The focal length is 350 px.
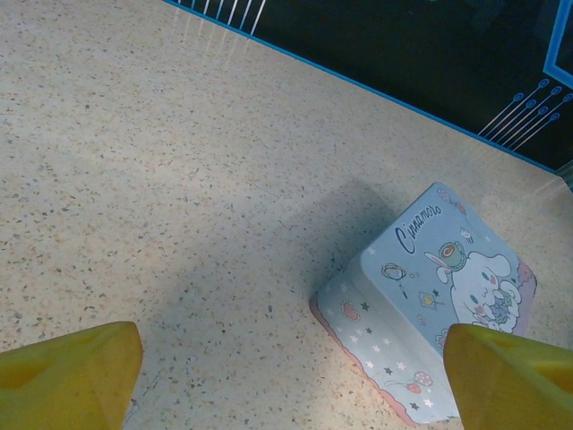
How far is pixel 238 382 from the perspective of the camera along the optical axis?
0.225 metres

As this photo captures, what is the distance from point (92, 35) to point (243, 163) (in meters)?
0.211

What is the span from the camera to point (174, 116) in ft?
1.119

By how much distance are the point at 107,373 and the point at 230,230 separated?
8.46 inches

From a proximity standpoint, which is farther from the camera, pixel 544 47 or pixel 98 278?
pixel 544 47

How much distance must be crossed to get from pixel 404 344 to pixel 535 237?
44.0 cm

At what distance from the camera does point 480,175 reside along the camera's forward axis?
0.580 meters

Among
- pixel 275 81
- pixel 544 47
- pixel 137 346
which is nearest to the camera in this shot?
pixel 137 346

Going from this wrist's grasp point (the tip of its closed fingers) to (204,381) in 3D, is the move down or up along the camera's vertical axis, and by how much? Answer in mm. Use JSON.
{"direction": "down", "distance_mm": 70}

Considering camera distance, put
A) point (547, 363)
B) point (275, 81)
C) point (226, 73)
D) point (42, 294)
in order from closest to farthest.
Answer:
point (547, 363) → point (42, 294) → point (226, 73) → point (275, 81)

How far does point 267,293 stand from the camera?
273 millimetres

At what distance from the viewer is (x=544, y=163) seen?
0.793 m

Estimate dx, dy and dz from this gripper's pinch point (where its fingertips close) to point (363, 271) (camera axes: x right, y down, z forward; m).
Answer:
(0.050, 0.003, 0.136)

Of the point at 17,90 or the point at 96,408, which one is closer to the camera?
the point at 96,408

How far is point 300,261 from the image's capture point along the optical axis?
0.307m

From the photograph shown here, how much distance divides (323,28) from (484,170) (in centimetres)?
36.2

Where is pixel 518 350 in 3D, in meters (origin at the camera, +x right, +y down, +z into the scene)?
(0.049, 0.029, 0.073)

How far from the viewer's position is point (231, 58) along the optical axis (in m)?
0.450

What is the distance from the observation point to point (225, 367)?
8.95 inches

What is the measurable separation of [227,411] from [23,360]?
16.9cm

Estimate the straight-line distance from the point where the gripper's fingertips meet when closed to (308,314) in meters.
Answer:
0.191

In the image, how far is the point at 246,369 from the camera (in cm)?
23.3

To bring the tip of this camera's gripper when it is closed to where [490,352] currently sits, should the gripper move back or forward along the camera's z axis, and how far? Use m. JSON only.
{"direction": "back", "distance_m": 0.020}

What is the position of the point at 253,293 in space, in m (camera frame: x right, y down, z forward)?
(-0.025, 0.060, 0.268)

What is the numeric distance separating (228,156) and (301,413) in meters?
0.230

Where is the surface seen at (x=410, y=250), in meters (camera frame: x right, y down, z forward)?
(0.093, 0.027, 0.260)

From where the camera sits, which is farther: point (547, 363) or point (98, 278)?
point (98, 278)
